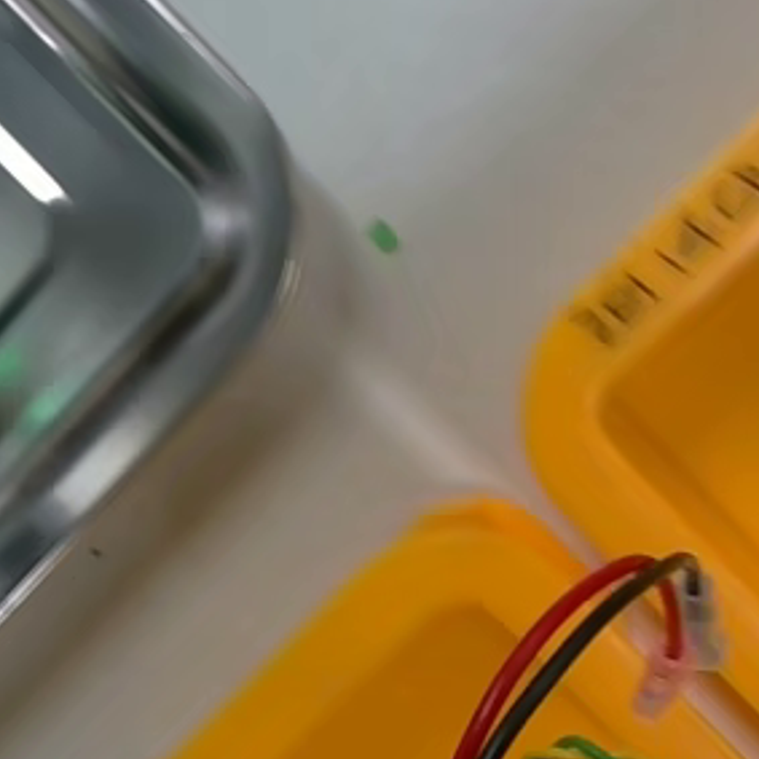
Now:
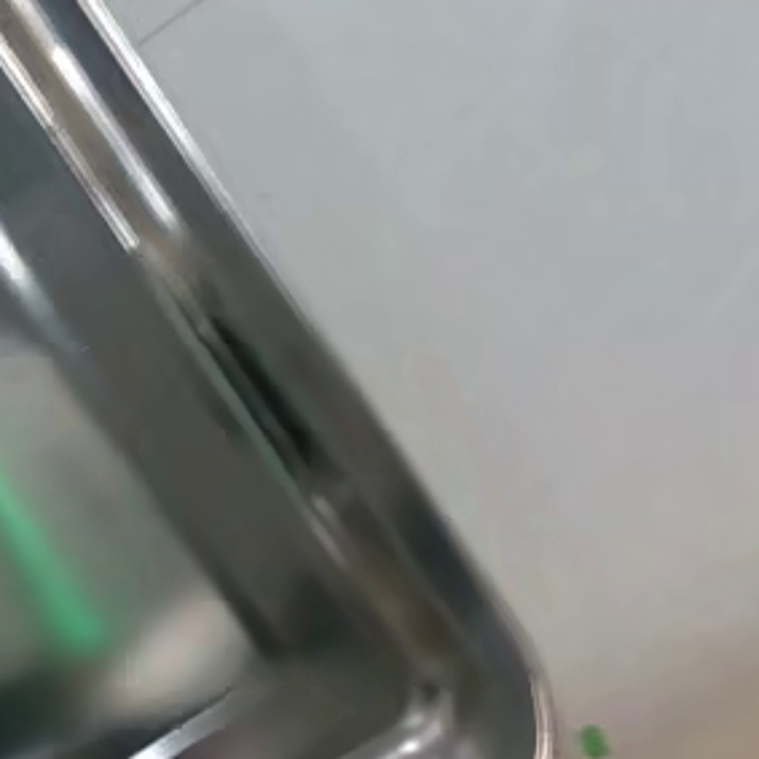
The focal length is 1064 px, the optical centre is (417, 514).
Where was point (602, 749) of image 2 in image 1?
[393, 243]
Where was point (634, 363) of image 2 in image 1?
out of view
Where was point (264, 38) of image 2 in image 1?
out of view
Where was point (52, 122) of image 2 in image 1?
out of view
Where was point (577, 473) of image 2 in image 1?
out of view
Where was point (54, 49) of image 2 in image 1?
out of view
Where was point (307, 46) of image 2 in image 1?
out of view
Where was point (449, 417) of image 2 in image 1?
out of view
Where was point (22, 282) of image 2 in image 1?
out of view
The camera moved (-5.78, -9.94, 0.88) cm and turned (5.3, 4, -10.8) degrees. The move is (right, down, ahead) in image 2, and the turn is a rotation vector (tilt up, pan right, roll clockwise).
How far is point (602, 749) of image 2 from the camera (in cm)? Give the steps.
In image 1: (393, 243)
Lens distortion: small
Corrected for the turn = (393, 243) rotated by (-5.3, -4, 10.8) degrees = (361, 338)
Disparity in y = 338 - 749 = -411 px
Pixels from centre = 338 - 514 = -176 px
Depth = (focal length · move down - pixels from centre · move ahead) / disparity = (1064 · (-9.94) - (-176) · 0.88) / (-411) = (-10576.16 - (-154.88)) / (-411) = -10421.28 / (-411) = 25.4 cm
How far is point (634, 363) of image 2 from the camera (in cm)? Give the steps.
In image 1: out of view, so can't triangulate
Estimated depth ≈ 24.1 cm
